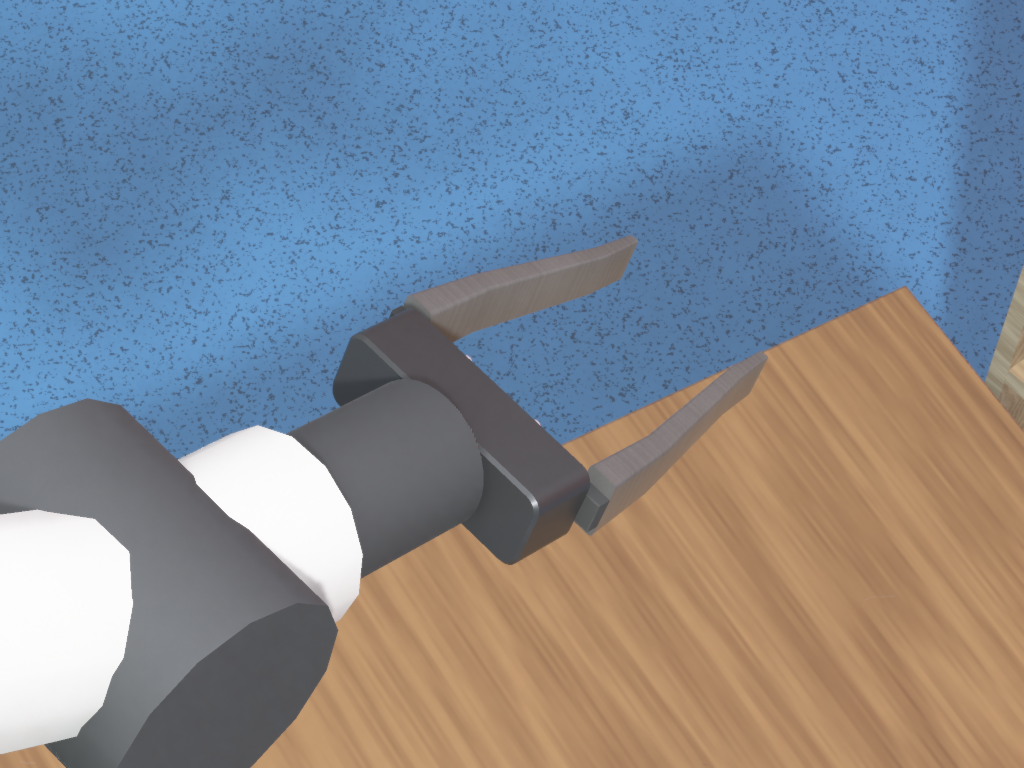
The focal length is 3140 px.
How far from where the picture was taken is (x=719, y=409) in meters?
1.111

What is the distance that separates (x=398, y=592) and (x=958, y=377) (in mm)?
305

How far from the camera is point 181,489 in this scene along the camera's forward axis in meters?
0.942

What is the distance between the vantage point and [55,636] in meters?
0.880

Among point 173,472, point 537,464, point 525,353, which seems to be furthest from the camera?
point 525,353

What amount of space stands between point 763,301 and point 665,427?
1.438 metres

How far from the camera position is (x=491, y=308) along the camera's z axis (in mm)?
1110

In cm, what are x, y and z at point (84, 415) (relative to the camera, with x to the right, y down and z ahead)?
(-13.0, 1.0, 95.2)

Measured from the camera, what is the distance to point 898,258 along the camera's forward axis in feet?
8.336

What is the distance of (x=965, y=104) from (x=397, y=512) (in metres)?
1.713

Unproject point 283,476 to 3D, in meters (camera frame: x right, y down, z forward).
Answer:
(-0.071, 0.029, 0.971)

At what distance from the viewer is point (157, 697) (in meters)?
0.899

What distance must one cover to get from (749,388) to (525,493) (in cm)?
13.7

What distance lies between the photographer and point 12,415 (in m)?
2.394

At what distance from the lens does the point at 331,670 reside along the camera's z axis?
1.425 meters

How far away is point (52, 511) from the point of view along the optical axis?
92.5cm

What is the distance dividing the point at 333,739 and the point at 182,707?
0.498 meters

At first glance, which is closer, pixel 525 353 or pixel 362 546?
pixel 362 546

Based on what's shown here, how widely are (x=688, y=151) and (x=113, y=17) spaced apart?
1.625 ft

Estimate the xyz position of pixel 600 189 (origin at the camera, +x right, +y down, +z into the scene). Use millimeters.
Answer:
(72, -159, 2561)

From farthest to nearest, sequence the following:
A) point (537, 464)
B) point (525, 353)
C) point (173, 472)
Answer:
1. point (525, 353)
2. point (537, 464)
3. point (173, 472)

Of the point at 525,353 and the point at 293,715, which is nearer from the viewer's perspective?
the point at 293,715
